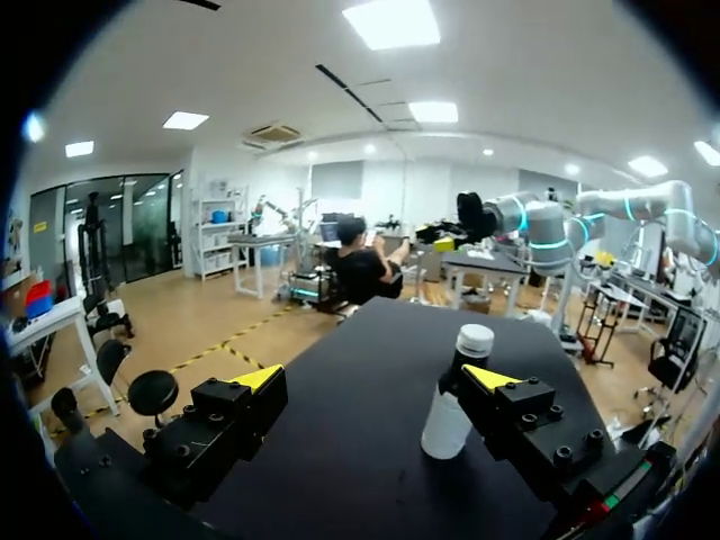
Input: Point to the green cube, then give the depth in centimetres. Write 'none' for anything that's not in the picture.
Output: none
